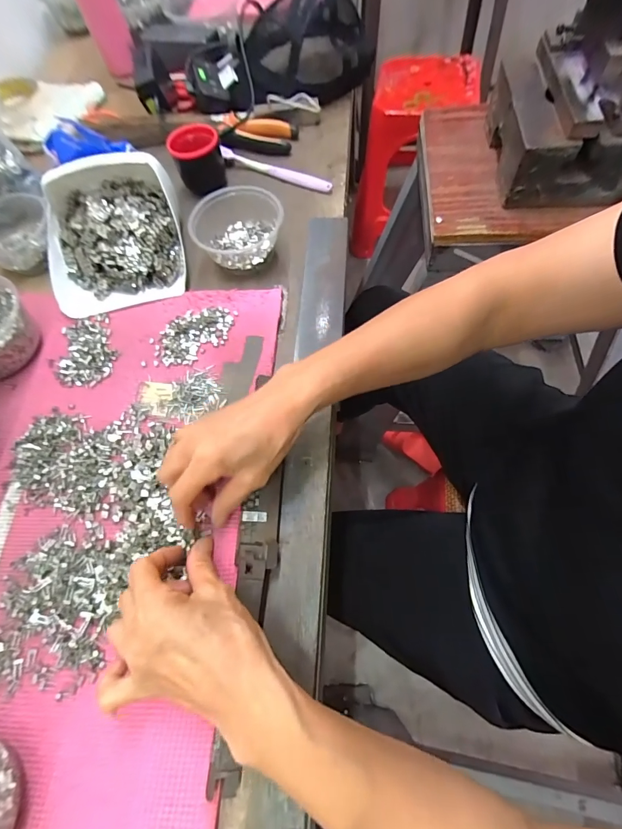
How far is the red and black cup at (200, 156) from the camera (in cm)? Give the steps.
Edge pixels: (185, 124), (217, 190)
True span ≈ 10.0 cm
Apparent span = √((217 - 185)² + (190 - 124)²) = 73 px
Focal length ≈ 380 px
Distance = focal length × true span / apparent span = 380 × 10.0 / 73 = 52.1 cm
